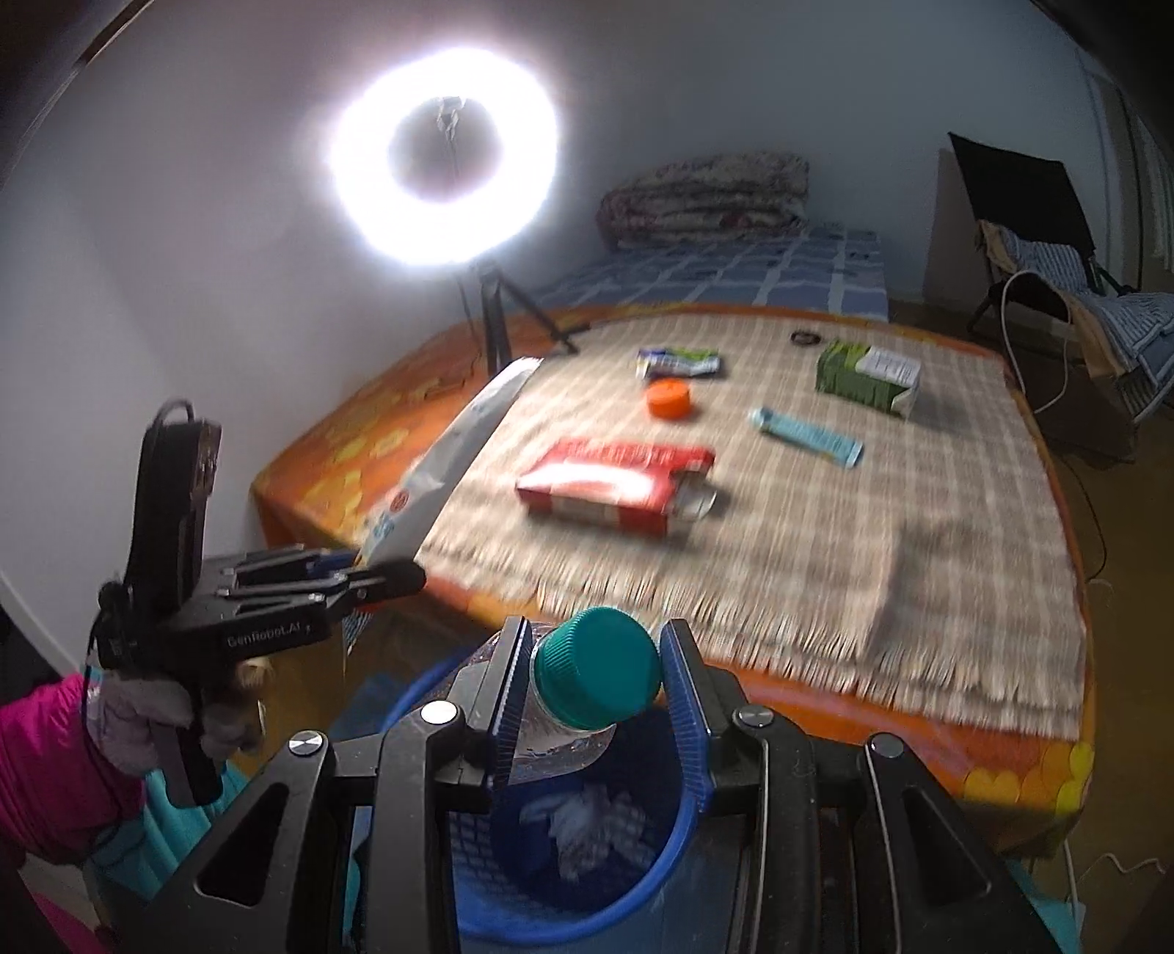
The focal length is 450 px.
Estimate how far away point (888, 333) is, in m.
0.527
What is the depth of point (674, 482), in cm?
33.8
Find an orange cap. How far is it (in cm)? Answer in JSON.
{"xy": [666, 398], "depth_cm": 43.4}
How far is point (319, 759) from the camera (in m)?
0.058
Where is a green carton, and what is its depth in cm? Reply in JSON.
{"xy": [870, 376], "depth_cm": 36.5}
